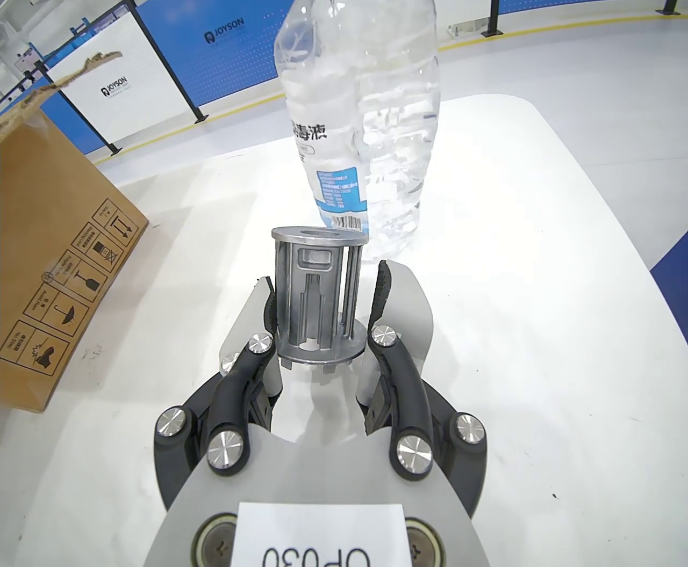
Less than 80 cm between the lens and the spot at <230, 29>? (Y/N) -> N
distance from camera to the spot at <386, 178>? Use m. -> 0.143
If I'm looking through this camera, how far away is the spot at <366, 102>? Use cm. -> 11.8
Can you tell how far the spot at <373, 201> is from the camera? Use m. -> 0.151
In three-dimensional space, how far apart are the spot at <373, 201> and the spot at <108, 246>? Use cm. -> 30.8
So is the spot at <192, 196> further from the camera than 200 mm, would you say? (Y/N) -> Y
